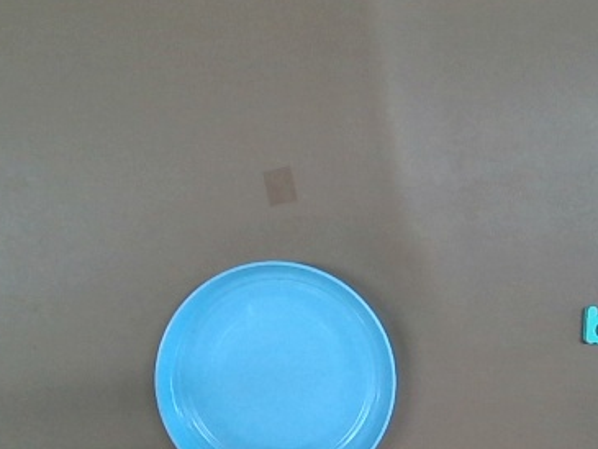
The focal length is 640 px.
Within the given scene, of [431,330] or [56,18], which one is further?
[56,18]

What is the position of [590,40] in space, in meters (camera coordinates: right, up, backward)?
(0.244, 0.153, -0.531)

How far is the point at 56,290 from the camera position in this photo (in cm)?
55.6

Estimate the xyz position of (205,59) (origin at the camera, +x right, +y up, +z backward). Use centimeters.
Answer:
(-7.7, 13.6, -55.6)

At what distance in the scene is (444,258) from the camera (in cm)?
53.0

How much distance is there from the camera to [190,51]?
55.8 cm

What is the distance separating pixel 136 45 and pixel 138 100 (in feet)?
0.15

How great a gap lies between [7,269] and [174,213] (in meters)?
0.15

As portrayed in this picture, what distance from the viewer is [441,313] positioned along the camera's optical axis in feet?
1.73

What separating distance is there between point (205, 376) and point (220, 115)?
8.64 inches

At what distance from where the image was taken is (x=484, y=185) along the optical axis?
0.53 m

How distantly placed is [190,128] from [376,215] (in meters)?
0.17

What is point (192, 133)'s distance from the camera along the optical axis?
554mm

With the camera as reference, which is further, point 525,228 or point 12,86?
point 12,86

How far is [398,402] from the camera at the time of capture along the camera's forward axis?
52.5 centimetres

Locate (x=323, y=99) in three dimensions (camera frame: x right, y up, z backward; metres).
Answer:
(0.022, 0.103, -0.546)

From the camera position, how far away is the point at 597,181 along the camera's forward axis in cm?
52.3

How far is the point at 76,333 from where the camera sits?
553mm

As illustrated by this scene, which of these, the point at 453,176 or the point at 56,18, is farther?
the point at 56,18

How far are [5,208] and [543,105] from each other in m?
0.46

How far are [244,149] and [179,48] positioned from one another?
10.0 centimetres
